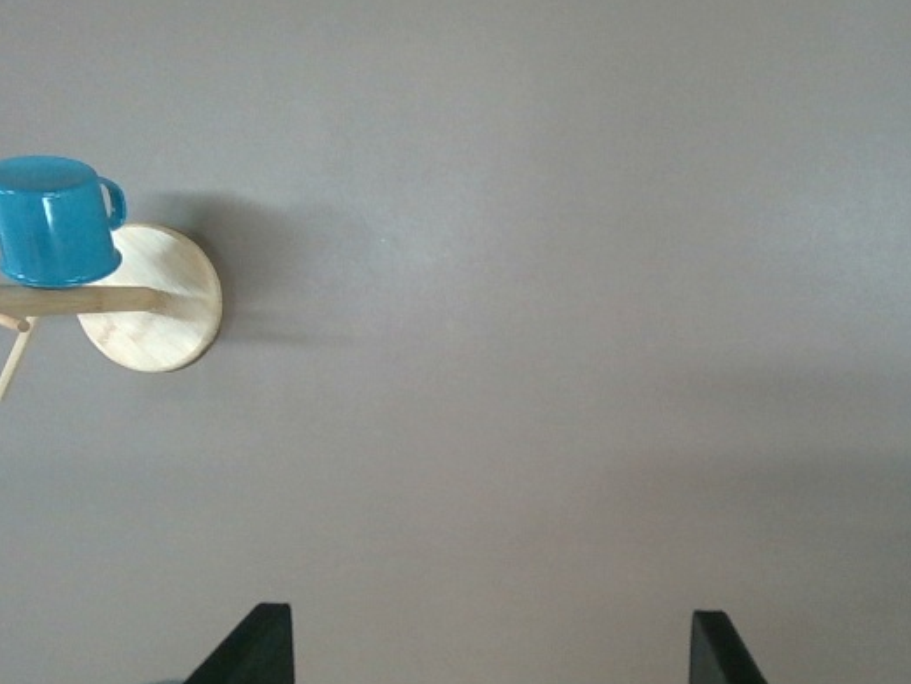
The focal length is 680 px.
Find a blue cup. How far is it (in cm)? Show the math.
Location: (53, 226)
Opposite edges: (54, 158), (54, 287)
Size in pixels = 287 - 158 = 129 px
True size ~ 8.9 cm
Distance from the camera = focal length * true size / size in pixels = 680 * 8.9 / 129 = 46.9 cm
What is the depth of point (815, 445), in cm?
61.0
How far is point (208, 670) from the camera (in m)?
0.12
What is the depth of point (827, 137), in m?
0.57
